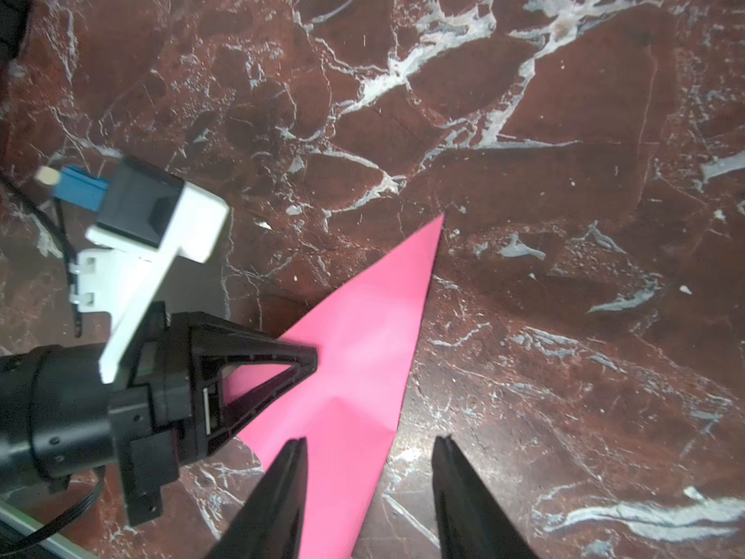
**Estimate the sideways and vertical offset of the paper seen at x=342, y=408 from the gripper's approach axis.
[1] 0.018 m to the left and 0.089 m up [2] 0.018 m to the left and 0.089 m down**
2

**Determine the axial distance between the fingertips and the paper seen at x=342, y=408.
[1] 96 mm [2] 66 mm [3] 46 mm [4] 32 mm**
1

